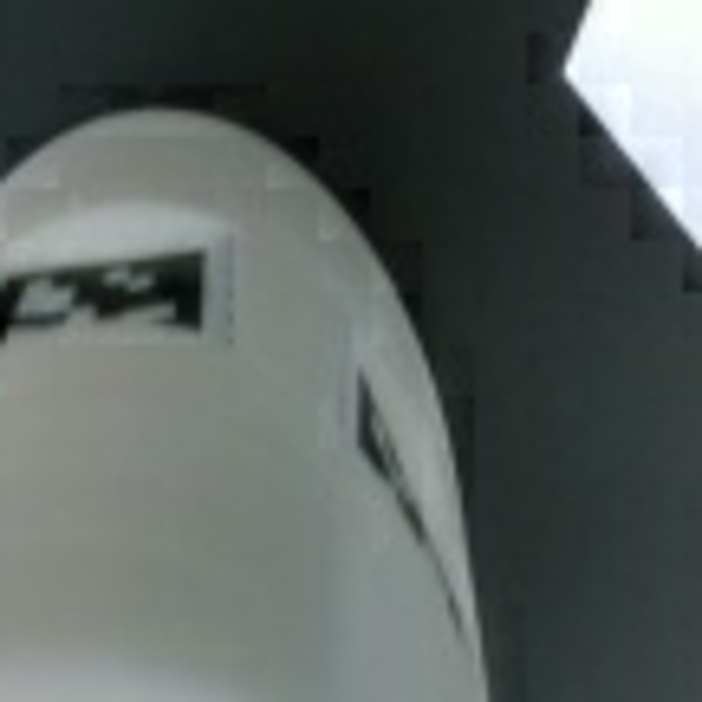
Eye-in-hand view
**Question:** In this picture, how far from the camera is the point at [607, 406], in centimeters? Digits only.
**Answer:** 15.6

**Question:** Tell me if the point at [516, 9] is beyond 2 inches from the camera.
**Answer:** yes

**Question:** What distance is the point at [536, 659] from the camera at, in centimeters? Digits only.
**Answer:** 15.9

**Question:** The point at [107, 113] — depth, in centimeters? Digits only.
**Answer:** 15.3

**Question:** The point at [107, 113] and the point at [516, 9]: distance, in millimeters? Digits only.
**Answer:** 60

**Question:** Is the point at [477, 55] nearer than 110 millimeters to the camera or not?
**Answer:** no

